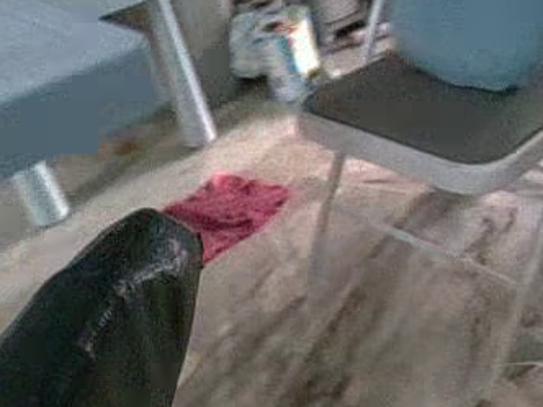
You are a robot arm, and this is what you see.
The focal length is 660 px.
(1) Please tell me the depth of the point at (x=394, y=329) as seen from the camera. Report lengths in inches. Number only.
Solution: 43.6
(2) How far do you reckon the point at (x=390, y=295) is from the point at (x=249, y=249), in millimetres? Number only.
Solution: 316
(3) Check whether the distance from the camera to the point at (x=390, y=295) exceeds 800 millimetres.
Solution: Yes
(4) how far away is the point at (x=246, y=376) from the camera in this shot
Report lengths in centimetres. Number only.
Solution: 108.2
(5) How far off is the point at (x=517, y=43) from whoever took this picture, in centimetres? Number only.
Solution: 87.8
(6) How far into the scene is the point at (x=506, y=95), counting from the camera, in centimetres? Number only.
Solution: 91.6
